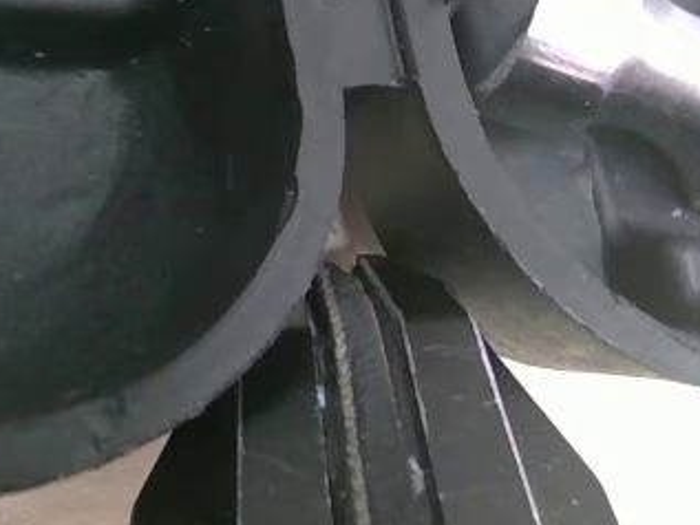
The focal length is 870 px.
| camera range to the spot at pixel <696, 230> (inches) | 4 |
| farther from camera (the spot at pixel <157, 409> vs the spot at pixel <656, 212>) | spot at pixel <656, 212> |
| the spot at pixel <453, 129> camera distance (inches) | 3 |
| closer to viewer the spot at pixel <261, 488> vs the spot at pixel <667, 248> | spot at pixel <261, 488> |
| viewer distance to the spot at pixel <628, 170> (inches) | 4 |
